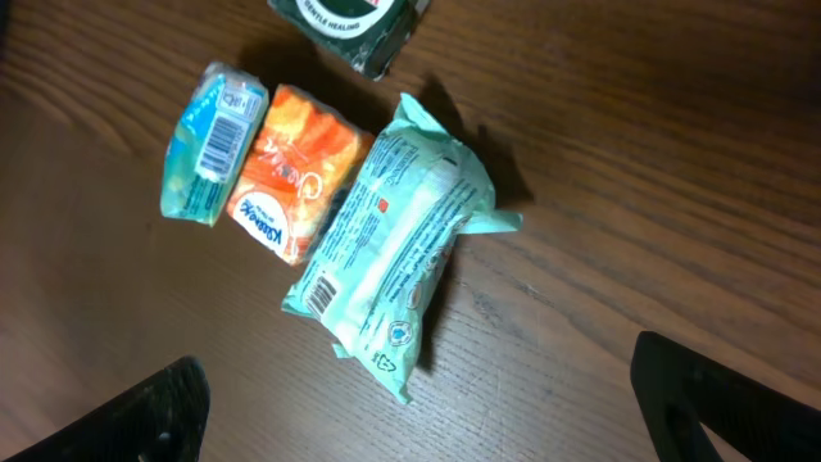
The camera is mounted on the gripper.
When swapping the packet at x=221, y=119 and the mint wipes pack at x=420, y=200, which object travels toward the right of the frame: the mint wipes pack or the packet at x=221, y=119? the packet
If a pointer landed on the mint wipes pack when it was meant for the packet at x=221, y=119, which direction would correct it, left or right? left
